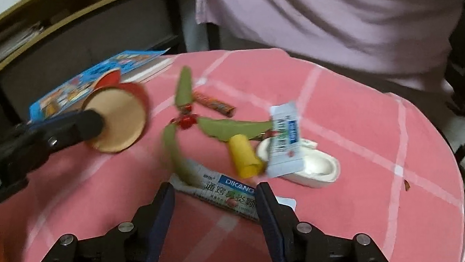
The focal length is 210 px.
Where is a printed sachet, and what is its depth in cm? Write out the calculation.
Pixel: (231, 195)
Endpoints: (212, 204), (223, 174)
Size in the image = sqrt((223 - 212)^2 + (204 - 174)^2) = 32 px
Real size: about 1.9 cm
Distance = focal length * real size / size in the image = 210 * 1.9 / 32 = 12.5 cm
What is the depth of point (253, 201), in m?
0.11
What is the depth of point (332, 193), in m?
0.12
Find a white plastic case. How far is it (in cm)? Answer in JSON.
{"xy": [315, 168], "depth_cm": 12.1}
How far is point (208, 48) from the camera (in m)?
1.22
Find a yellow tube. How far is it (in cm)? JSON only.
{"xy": [244, 160], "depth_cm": 13.0}
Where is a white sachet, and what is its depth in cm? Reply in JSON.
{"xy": [285, 141], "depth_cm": 13.2}
